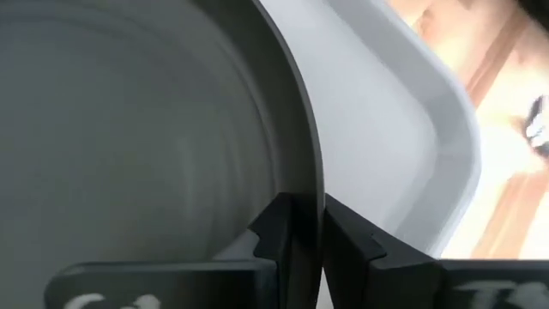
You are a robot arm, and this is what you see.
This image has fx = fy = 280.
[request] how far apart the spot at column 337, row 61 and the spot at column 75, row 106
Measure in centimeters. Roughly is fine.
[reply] 15
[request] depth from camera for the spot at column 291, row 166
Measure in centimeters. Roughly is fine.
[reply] 11
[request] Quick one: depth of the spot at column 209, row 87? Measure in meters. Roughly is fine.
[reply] 0.13
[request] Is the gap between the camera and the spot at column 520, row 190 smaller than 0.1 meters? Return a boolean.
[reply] False
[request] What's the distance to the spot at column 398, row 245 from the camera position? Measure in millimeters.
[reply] 65
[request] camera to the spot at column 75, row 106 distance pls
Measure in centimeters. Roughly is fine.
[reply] 13
